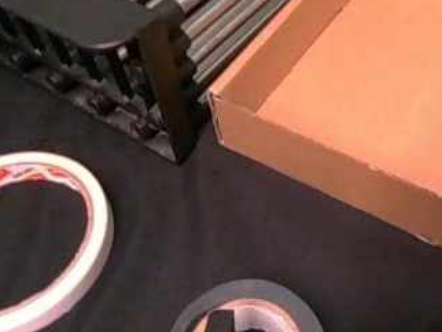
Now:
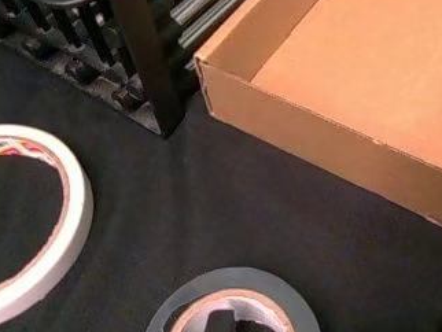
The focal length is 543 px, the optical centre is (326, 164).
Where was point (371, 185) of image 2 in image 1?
[367, 207]
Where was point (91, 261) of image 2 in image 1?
[113, 276]
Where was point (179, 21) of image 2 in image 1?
[194, 59]
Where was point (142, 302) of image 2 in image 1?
[161, 313]
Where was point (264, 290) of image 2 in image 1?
[273, 299]
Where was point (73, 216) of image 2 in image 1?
[97, 235]
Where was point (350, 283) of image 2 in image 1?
[349, 294]
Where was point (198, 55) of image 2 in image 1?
[211, 90]
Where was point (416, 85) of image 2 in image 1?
[406, 116]
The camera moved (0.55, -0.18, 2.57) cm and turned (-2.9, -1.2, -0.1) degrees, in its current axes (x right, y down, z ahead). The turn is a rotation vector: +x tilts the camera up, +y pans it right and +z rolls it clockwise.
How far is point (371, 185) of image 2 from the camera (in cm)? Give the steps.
Same point in image 1: (367, 207)
Lens distortion: small
With the camera's turn undone = (367, 207) rotated by (2.9, 1.2, 0.1) degrees = (378, 180)
Parallax in x = 378 - 371 = 7 px, too small to triangulate
Depth ≈ 23.1 cm
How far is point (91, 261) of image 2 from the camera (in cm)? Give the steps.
Same point in image 1: (113, 276)
Lens distortion: small
With the camera's turn undone = (113, 276) rotated by (2.9, 1.2, 0.1) degrees = (128, 246)
Parallax in x = 128 - 91 = 37 px
Pixels from centre = 128 - 326 = -198 px
Depth = (focal length × move right - pixels from centre × move ahead) / parallax = (543 × 0.55 - (-198) × 2.57) / 37 = (298.65 - (-508.86)) / 37 = 807.51 / 37 = 21.8 cm
